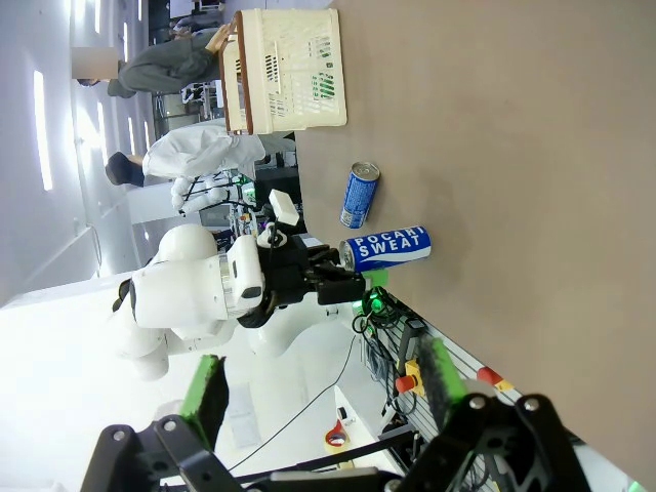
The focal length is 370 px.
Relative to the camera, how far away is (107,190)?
4026 mm

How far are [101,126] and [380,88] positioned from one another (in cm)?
465.2

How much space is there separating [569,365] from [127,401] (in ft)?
7.485

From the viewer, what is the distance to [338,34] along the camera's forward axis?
25.76 inches

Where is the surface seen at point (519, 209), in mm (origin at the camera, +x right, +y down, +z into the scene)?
(210, -48, 363)

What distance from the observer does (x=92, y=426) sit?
6.029 ft

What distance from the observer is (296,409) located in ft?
7.715

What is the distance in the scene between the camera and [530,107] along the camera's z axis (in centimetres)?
31.2

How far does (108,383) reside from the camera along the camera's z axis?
5.971 feet

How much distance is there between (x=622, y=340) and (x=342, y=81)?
25.96 inches

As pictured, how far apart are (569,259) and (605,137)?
0.411 ft

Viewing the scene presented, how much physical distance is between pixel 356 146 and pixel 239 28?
328 mm

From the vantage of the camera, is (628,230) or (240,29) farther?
(240,29)

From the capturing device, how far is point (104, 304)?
5.654 feet

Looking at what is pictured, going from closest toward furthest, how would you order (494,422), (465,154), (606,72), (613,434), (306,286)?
(494,422), (606,72), (613,434), (465,154), (306,286)

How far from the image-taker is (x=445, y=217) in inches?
19.52

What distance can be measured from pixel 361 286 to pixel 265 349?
0.549m

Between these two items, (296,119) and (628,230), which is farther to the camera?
(296,119)

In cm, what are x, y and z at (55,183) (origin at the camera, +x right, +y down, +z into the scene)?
(-238.1, -61.1, 258.3)

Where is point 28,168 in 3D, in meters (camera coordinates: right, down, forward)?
(-2.259, -0.642, 2.080)

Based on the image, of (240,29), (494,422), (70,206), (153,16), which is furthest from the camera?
(153,16)

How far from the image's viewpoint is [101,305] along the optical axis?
1721 mm

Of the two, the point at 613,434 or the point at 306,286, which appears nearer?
the point at 613,434
